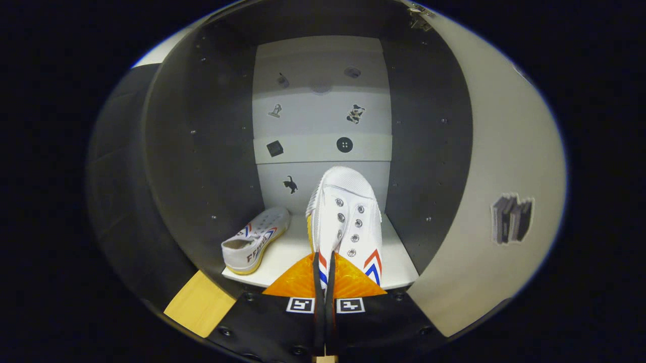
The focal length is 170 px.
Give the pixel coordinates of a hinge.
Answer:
(419, 17)

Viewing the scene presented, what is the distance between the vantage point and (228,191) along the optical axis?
0.941 ft

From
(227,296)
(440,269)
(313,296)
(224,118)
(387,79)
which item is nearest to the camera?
(313,296)

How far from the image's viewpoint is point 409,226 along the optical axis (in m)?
0.277

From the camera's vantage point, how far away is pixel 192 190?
0.186 meters

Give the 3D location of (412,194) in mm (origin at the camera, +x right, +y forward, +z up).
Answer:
(153, 270, -14)

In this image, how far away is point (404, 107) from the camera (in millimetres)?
264

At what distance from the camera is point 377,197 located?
1.440 feet

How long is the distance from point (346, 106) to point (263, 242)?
0.392 meters

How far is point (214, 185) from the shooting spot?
0.802 feet

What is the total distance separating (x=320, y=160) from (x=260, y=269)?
31.7cm

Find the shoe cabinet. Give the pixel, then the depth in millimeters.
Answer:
(201,151), 204 millimeters

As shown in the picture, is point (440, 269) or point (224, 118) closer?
point (440, 269)

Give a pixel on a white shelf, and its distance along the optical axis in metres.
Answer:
(292, 252), 0.306 metres

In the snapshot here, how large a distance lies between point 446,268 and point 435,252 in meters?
0.048

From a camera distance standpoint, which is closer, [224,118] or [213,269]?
[213,269]

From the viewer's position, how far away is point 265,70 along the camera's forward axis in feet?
1.031

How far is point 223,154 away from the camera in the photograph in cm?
26.8

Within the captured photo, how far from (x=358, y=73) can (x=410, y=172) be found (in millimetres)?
310

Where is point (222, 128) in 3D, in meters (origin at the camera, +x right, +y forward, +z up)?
(-0.202, 0.253, 0.131)
